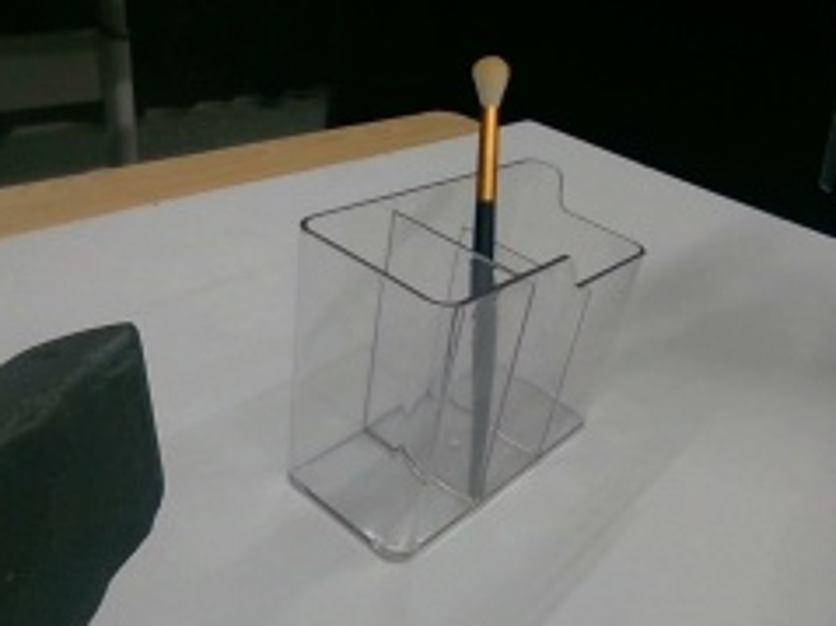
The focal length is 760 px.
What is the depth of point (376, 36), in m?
1.458
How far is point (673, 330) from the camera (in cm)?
43.5
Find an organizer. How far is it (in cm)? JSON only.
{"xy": [452, 340], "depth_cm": 20.7}
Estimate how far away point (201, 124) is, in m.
2.505
